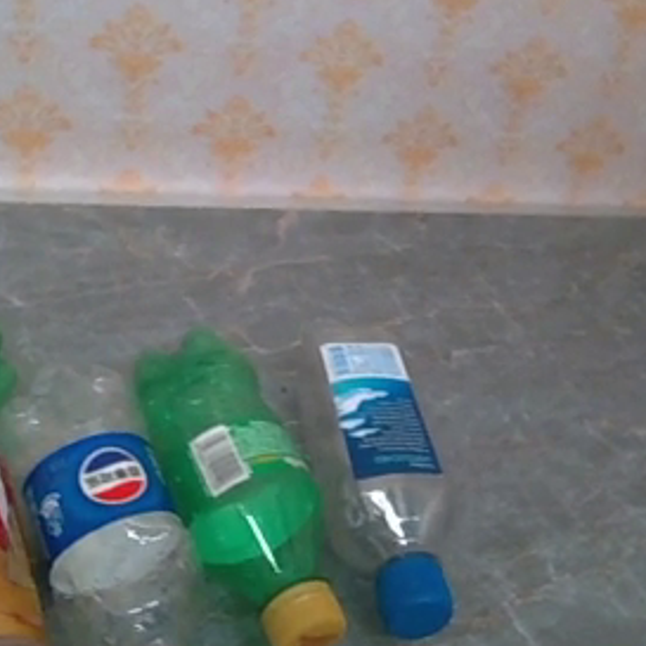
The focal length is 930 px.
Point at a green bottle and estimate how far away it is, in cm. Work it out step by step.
Pixel: (237, 476)
Edges: (189, 524), (308, 471)
Size in the image = √((308 - 189)² + (524 - 471)²) = 130 px
Actual size ≈ 5.4 cm
Distance = focal length × actual size / size in the image = 930 × 5.4 / 130 = 38.6 cm
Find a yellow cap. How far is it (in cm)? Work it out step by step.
Pixel: (306, 618)
Edges: (269, 641), (338, 606)
Size in the image = √((338 - 269)² + (641 - 606)²) = 77 px
Actual size ≈ 3.0 cm
Distance = focal length × actual size / size in the image = 930 × 3.0 / 77 = 36.2 cm
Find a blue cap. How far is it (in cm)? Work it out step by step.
Pixel: (415, 599)
Edges: (400, 556), (426, 635)
Size in the image = √((426 - 400)² + (635 - 556)²) = 83 px
Actual size ≈ 3.2 cm
Distance = focal length × actual size / size in the image = 930 × 3.2 / 83 = 35.9 cm
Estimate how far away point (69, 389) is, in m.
0.404
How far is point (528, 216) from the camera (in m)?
0.707
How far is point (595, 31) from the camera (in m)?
0.680
